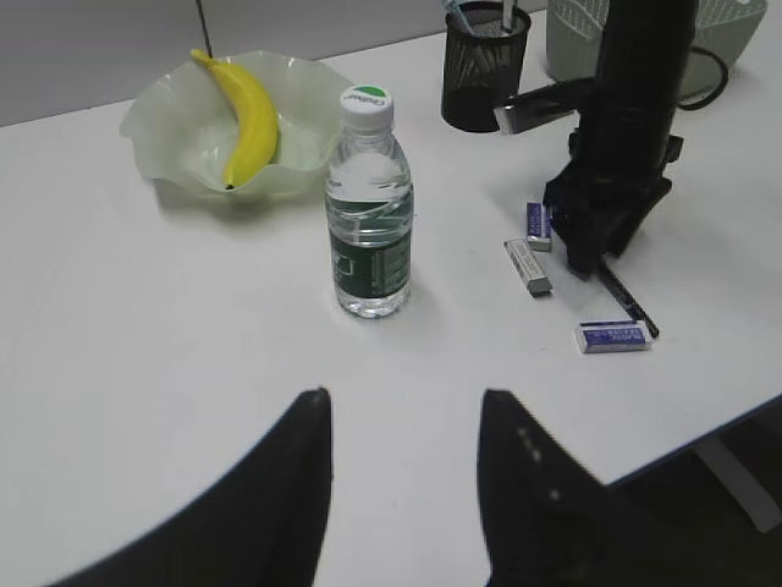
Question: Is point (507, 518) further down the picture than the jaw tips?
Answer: Yes.

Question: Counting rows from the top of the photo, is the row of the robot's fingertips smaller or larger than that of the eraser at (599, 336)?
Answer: Larger.

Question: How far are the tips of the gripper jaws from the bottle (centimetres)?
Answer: 25.9 cm.

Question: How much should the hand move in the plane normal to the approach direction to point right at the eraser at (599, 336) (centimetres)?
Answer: Right: 14.5 cm, down: 12.7 cm.

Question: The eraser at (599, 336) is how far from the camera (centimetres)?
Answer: 43.2 cm.

